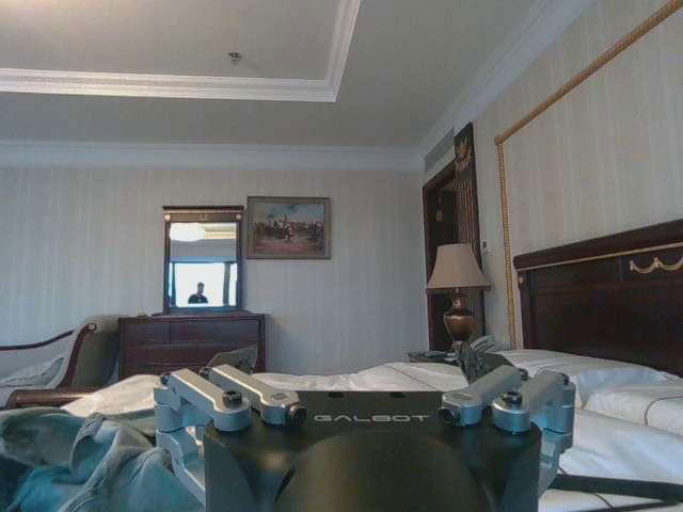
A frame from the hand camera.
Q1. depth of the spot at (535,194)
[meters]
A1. 2.29 m

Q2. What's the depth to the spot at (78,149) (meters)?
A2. 3.84 m

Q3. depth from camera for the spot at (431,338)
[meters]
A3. 3.96 m

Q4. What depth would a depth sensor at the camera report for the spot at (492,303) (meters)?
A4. 2.77 m

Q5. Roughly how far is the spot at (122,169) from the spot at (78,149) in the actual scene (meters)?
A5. 0.43 m

